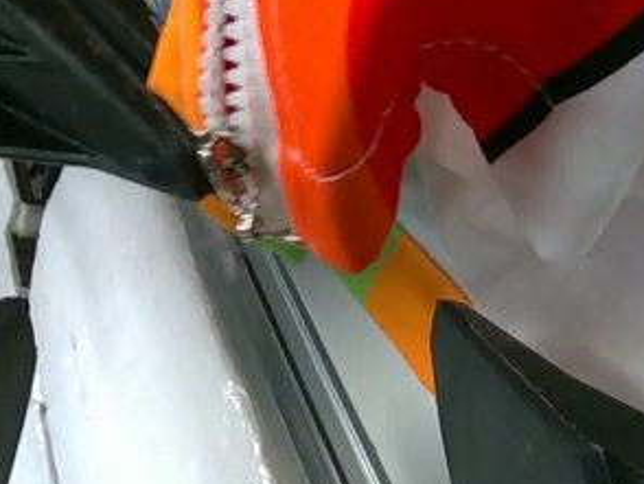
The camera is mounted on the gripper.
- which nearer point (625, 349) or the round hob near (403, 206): not visible
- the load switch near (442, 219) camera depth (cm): not in the image
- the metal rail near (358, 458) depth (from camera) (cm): 21.2
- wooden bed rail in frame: N
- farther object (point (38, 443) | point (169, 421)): point (38, 443)
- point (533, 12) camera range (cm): 10.9
